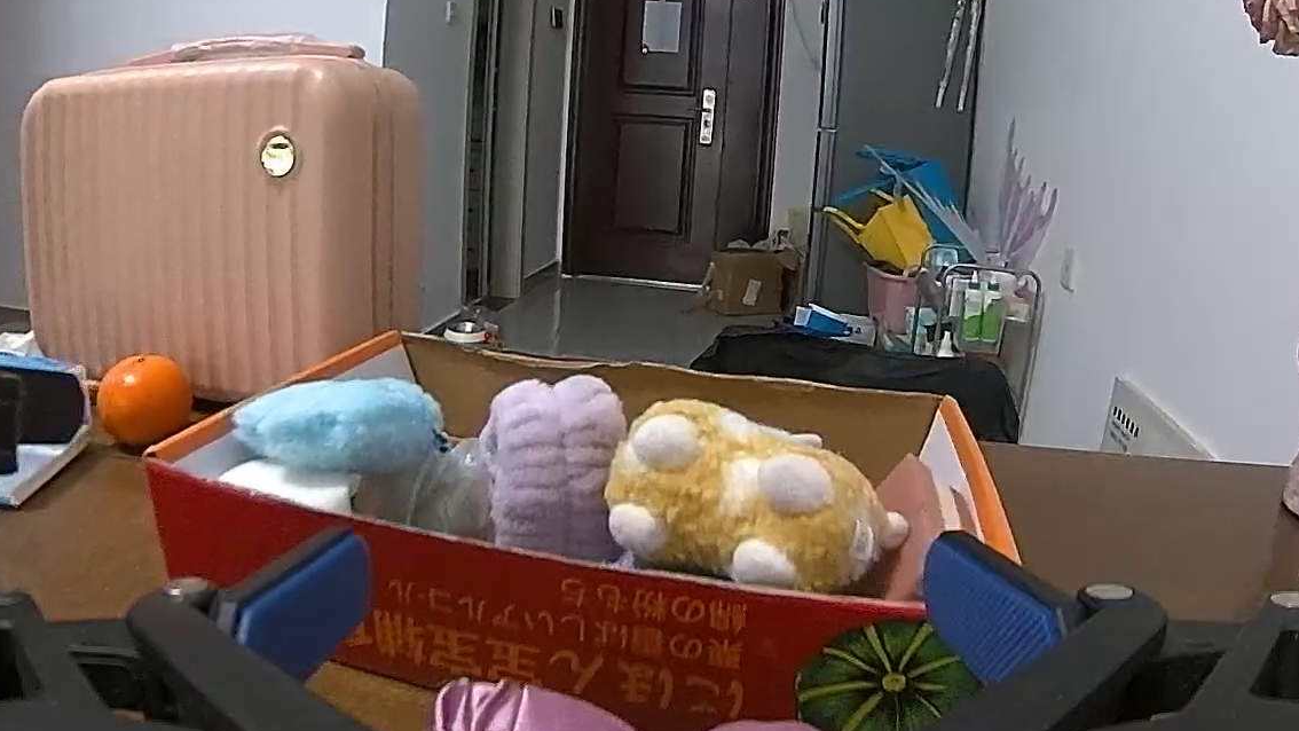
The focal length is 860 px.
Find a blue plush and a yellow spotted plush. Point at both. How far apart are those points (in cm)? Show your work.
Blue plush: at (345, 426), depth ≈ 31.8 cm
Yellow spotted plush: at (740, 495), depth ≈ 27.8 cm
Offset across the image ≈ 15.0 cm
Depth offset = 31.8 - 27.8 = 4.0 cm
Total distance = √(offset across the image² + depth offset²) = √(15.0² + 4.0²) = 15.5 cm
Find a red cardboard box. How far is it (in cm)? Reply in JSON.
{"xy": [557, 615], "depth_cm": 26.5}
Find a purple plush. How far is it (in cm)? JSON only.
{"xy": [551, 455], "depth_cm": 32.9}
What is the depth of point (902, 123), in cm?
286.9
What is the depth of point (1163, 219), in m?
1.25
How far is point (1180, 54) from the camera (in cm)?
116.8
